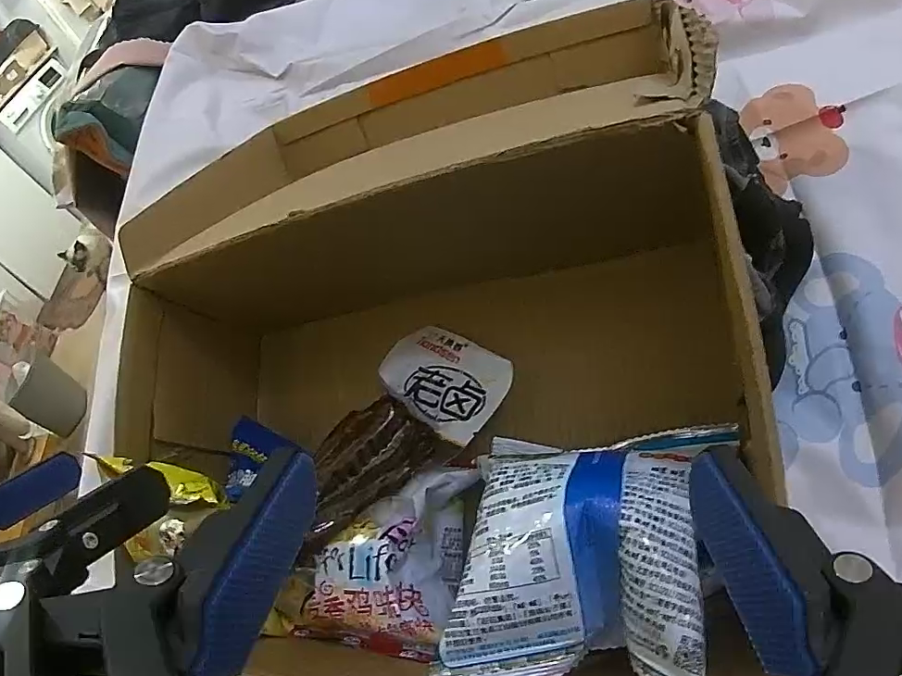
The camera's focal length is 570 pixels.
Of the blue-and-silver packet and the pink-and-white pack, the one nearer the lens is the blue-and-silver packet.
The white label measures 4 cm across.
